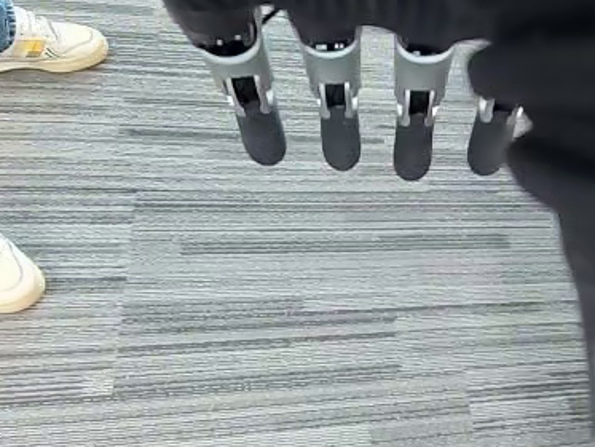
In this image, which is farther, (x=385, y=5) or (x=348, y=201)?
(x=348, y=201)

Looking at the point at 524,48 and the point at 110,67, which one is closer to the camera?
the point at 524,48

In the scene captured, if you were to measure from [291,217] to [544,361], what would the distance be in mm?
394

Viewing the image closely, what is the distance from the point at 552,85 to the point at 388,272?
2.059 feet

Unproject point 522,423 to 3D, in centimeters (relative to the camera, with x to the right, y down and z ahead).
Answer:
(27.7, 24.7, 57.2)

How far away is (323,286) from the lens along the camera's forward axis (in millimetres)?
660

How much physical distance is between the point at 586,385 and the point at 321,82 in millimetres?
625

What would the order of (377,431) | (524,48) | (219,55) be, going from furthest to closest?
(377,431)
(219,55)
(524,48)

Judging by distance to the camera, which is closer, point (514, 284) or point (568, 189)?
point (568, 189)

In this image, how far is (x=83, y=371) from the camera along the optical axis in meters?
0.59

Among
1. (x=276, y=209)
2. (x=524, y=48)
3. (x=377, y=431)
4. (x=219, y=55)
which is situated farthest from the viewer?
(x=276, y=209)

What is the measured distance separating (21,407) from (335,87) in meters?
0.57

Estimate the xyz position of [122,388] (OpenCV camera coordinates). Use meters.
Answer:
(-0.198, 0.190, 0.586)

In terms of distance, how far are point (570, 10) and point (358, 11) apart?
3.7 cm

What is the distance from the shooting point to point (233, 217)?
0.71m

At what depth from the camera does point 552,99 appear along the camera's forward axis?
0.06m

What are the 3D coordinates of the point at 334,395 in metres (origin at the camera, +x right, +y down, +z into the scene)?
(0.044, 0.208, 0.588)

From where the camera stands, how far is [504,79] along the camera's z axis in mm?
66

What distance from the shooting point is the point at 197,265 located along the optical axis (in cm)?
66.9

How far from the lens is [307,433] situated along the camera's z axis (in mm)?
566

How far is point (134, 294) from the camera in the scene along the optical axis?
0.65 meters

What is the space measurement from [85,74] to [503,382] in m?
0.74

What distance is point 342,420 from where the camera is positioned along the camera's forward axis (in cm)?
57.3
